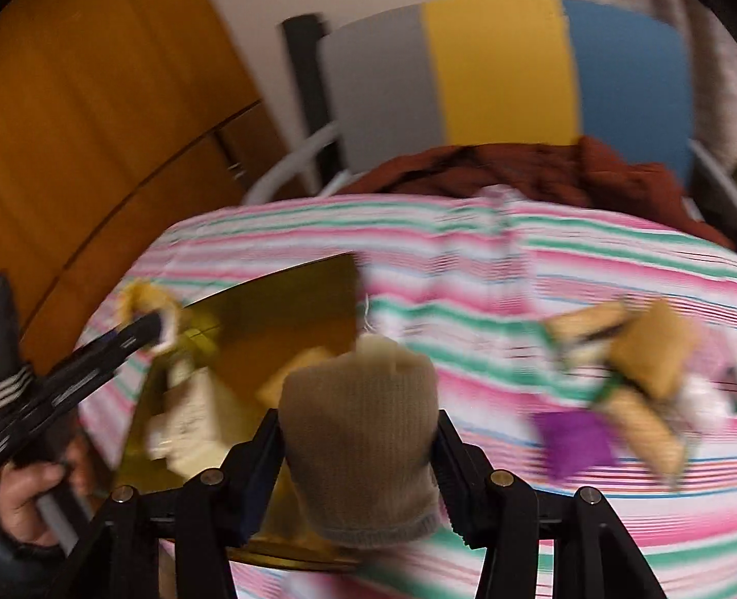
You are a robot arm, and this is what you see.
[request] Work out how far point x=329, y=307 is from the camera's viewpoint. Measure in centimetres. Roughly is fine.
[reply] about 34 cm
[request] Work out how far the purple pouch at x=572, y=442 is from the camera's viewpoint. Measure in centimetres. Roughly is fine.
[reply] about 17 cm
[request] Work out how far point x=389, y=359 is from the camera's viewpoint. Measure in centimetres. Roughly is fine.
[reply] about 10 cm
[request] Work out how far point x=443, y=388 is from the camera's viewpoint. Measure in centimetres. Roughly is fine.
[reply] about 24 cm
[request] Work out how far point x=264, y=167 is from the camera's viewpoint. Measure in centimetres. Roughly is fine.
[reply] about 130 cm
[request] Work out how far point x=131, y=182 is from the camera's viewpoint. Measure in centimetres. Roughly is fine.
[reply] about 78 cm
